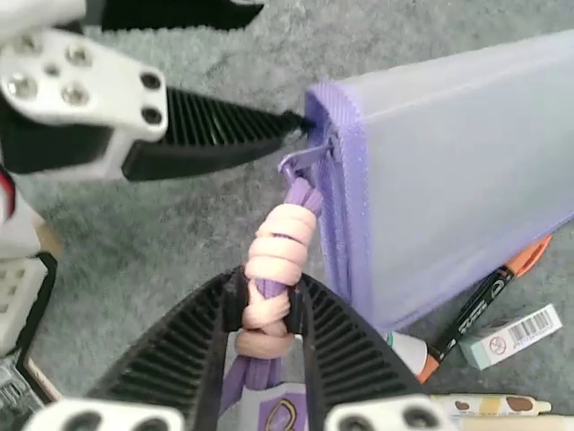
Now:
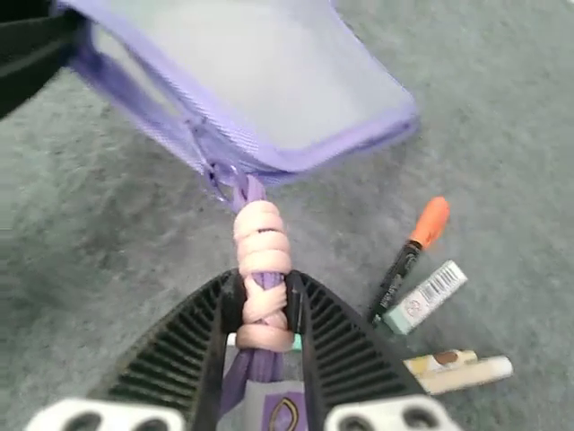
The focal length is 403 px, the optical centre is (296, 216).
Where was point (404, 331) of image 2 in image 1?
[481, 366]
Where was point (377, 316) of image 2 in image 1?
[452, 341]
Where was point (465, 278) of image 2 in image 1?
[559, 326]
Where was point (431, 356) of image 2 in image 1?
[504, 398]
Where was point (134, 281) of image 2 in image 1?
[217, 252]
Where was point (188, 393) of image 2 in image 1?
on the gripper
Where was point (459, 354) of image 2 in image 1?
[534, 403]
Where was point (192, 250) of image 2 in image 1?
hidden
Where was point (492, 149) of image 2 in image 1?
out of view
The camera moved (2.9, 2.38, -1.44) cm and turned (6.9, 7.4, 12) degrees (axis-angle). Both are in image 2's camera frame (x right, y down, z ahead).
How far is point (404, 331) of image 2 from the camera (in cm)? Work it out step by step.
In image 1: (481, 366)
Lens distortion: small
Corrected for the turn = (481, 366) rotated by (-6.9, -7.4, -12) degrees = (460, 377)
Parallax in x = 460 - 404 = 56 px
Pixels from centre = 460 - 296 = 164 px
Depth = (focal length * move right - pixels from centre * move ahead) / parallax = (403 * 2.9 - 164 * (-1.44)) / 56 = (1168.7 - (-236.16)) / 56 = 1404.86 / 56 = 25.1 cm
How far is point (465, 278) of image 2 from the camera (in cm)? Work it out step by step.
In image 1: (559, 326)
Lens distortion: small
Corrected for the turn = (559, 326) rotated by (-6.9, -7.4, -12) degrees = (518, 319)
Parallax in x = 518 - 465 = 53 px
Pixels from centre = 518 - 296 = 222 px
Depth = (focal length * move right - pixels from centre * move ahead) / parallax = (403 * 2.9 - 222 * (-1.44)) / 53 = (1168.7 - (-319.68)) / 53 = 1488.38 / 53 = 28.1 cm
